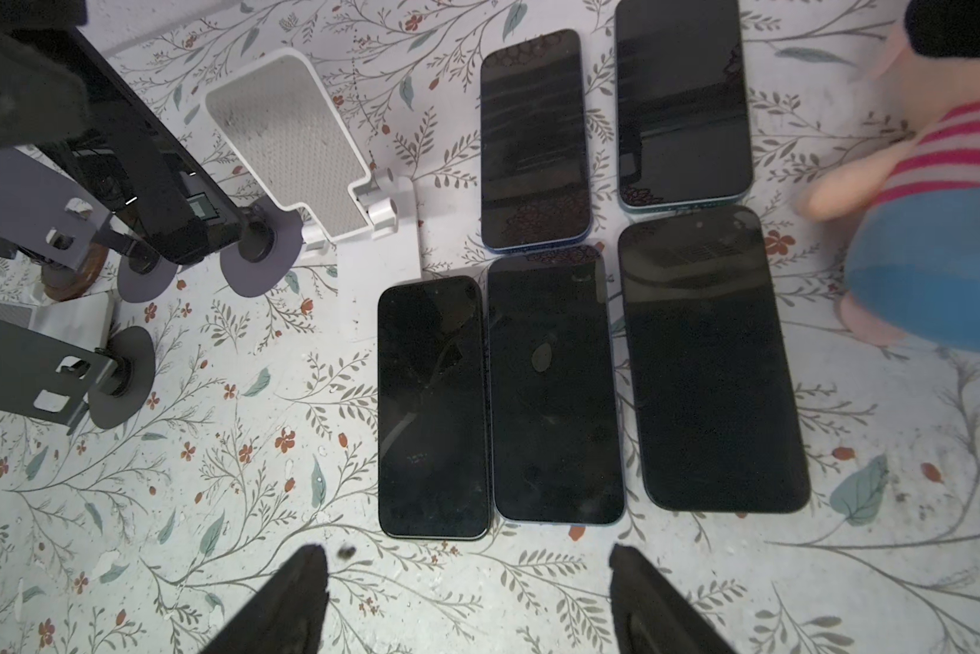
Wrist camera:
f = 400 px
**Question:** If the two vertical halves of the frame changed places, would the dark phone at column 682, row 94 be found to the right of the centre line? Return JSON.
**Answer:** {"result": "no"}

**Question:** With y measured upward from the image's bottom edge, is the y of the dark phone at column 682, row 94 greater than the y of the black phone at column 557, row 450? Return JSON.
**Answer:** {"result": "yes"}

**Question:** To approach the dark phone at column 682, row 94 from its side facing toward the gripper, should you come in from the left or right, in the camera's view? Return JSON.
**Answer:** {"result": "left"}

